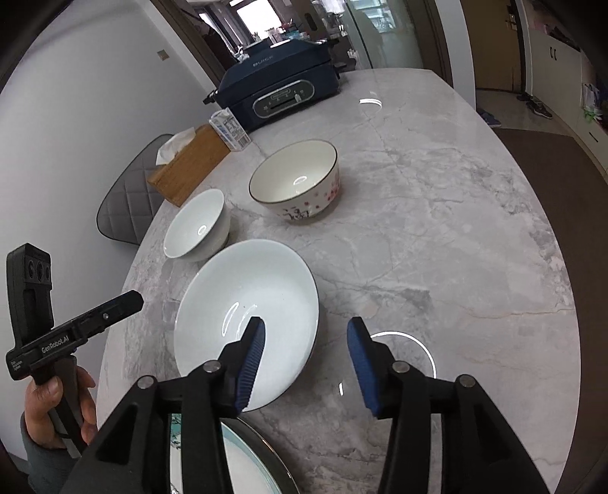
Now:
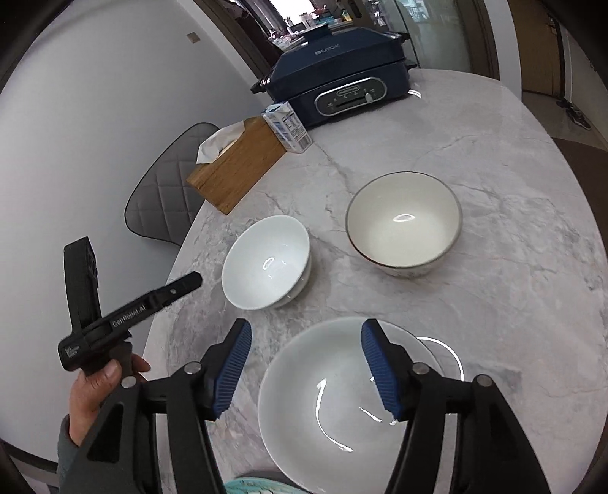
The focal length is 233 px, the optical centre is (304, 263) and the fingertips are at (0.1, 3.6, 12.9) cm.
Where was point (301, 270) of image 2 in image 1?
[215, 221]
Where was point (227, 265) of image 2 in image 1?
[168, 232]
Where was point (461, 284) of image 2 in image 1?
[354, 221]
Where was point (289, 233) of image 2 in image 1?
[214, 202]
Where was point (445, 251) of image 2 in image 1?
[319, 185]
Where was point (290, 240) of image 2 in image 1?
[214, 207]
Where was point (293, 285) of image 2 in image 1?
[208, 233]
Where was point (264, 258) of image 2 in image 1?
[198, 226]
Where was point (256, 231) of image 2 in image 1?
[192, 205]
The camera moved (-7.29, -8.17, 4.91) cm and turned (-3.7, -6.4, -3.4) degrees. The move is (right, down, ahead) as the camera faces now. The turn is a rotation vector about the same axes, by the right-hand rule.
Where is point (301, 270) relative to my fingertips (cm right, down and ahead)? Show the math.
Match in image 1: (215, 221)
Lens distortion: small
Without the rotation = (215, 221) rotated by (3.7, 6.4, 3.4) degrees = (246, 203)
Disparity in y = 203 - 270 = -67 px
Pixels from centre = 203 - 263 = -60 px
Depth = (focal length * move down - pixels from centre * move ahead) / disparity = (233 * (-8.17) - (-60) * 4.91) / (-67) = (-1903.61 - (-294.6)) / (-67) = -1609.01 / (-67) = 24.0 cm
Right of the camera = (x - centre x) * depth / focal length = (301 - 304) * 24.0 / 233 = -0.3 cm
Down from the camera = (y - centre y) * depth / focal length = (270 - 263) * 24.0 / 233 = 0.7 cm
Offset = (right, down, depth) - fingertips = (-0.3, 0.7, 24.0) - (0.1, 3.6, 12.9) = (-0.4, -2.9, 11.1) cm
Between the fingers? no
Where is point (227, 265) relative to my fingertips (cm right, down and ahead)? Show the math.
Match in image 1: (168, 232)
Lens distortion: too large to triangulate
Depth: about 28.6 cm
Right of the camera: about -9.9 cm
Down from the camera: about 0.2 cm
Offset = (right, down, depth) - fingertips = (-9.9, 0.2, 28.6) - (0.1, 3.6, 12.9) = (-10.0, -3.4, 15.7) cm
Between the fingers? no
